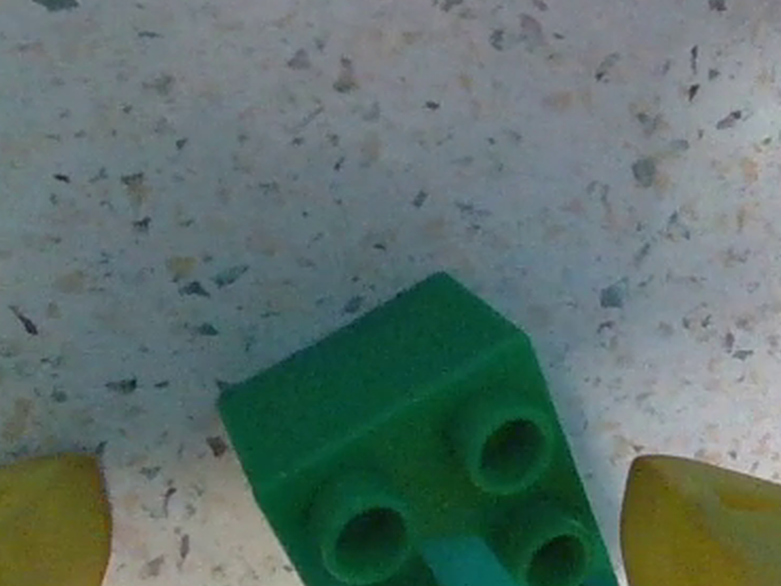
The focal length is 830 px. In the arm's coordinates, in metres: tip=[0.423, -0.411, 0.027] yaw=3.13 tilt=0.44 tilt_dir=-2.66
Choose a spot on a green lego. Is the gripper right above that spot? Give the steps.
Green lego: pixel (425, 512)
Going straight down, the gripper lands at: (357, 499)
Offset right in the image: about 0.003 m
Offset up in the image: about 0.004 m
Image right, in the arm's axes = (cos(yaw), sin(yaw)) = (cos(3.13), sin(3.13)) = (-1.000, 0.012)
Image up, in the arm's axes = (-sin(yaw), cos(yaw)) = (-0.012, -1.000)
Move = offset right * image right + offset up * image up = 0.003 * (-1.000, 0.012) + 0.004 * (-0.012, -1.000) = (-0.003, -0.004) m
Goal = tip + move = (0.423, -0.411) + (-0.003, -0.004) = (0.420, -0.415) m
Length of the move = sqrt((-0.003)^2 + (-0.004)^2) = 0.005 m
Lined up (within 0.02 m)? 0.005 < 0.02, so yes
